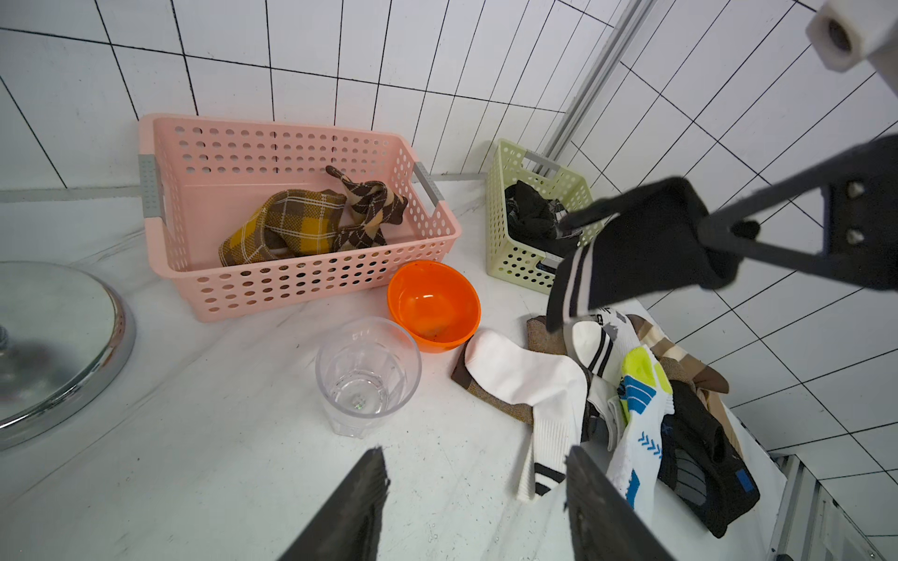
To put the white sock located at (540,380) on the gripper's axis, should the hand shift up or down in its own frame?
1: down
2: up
1
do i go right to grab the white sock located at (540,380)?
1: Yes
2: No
1
